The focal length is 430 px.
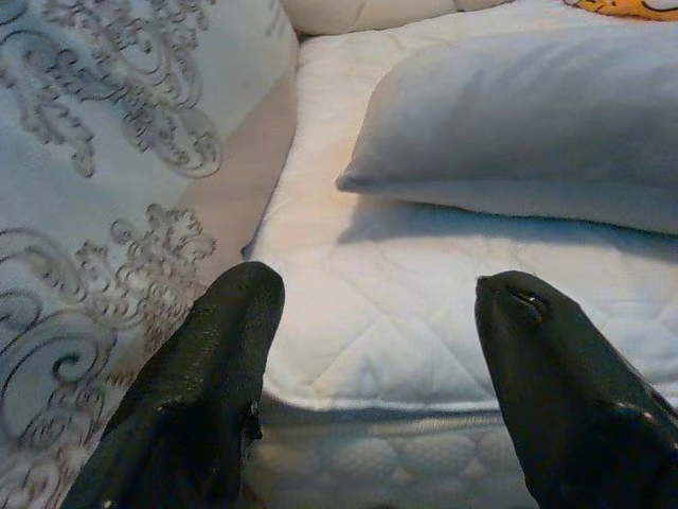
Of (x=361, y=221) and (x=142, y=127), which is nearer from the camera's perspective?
(x=142, y=127)

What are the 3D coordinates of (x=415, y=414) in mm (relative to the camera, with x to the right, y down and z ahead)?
(55, 126, 339)

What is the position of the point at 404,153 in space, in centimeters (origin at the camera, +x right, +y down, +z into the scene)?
(5.1, -8.7, 37.7)

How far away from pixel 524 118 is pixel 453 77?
75 millimetres

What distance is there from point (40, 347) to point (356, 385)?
0.702 feet

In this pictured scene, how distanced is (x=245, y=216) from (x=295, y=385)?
7.39 inches

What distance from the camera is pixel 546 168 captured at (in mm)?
353

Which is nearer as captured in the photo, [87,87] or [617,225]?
[87,87]

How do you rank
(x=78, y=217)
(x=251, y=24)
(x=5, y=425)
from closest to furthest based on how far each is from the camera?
(x=5, y=425) < (x=78, y=217) < (x=251, y=24)

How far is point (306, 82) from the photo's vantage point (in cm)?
88.4

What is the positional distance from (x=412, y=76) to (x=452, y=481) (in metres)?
0.373

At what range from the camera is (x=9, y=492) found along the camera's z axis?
0.562ft

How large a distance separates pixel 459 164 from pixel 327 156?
27.0 cm

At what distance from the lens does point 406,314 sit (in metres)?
0.364

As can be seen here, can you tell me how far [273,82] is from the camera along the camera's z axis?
0.626 m

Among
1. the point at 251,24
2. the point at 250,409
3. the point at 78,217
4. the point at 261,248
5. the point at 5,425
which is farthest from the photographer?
the point at 251,24

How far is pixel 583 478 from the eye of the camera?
0.211 feet

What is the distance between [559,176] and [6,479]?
391 millimetres

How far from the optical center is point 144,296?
26.1cm

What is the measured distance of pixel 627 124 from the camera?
1.060ft

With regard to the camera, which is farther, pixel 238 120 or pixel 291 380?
pixel 238 120

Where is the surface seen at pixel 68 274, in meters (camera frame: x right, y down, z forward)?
(-0.139, 0.010, 0.215)

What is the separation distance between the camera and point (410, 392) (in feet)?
1.097
